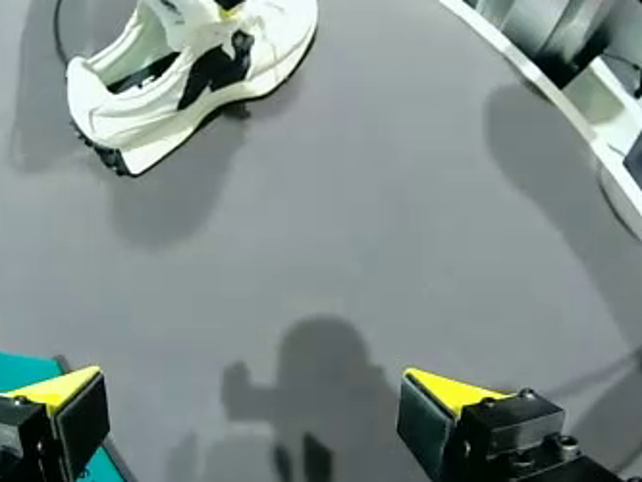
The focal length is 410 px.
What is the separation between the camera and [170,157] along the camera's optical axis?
0.373 meters

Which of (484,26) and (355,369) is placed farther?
(484,26)

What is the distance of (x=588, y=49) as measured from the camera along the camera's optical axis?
0.773 meters

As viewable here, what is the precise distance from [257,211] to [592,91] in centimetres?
87.9

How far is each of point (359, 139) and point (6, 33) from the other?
1.819 ft

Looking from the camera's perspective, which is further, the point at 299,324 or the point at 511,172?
the point at 511,172

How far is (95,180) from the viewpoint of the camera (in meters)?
0.359

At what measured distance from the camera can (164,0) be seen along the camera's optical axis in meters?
0.282

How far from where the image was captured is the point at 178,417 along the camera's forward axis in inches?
11.79

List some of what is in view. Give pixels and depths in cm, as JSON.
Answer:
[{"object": "white shoe", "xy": [191, 58], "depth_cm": 31.1}]

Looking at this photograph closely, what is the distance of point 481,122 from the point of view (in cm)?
41.5

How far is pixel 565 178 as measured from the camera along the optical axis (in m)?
0.404

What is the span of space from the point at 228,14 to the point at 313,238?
0.211 meters

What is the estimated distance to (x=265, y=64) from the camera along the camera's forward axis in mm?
374

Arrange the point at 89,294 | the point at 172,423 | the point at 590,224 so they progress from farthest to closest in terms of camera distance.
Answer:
1. the point at 590,224
2. the point at 89,294
3. the point at 172,423

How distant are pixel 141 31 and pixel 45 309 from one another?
0.907 feet

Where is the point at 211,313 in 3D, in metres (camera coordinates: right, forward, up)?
(-0.091, 0.330, -0.061)

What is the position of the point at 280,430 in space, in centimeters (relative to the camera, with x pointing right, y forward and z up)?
(-2.9, 30.4, -15.4)
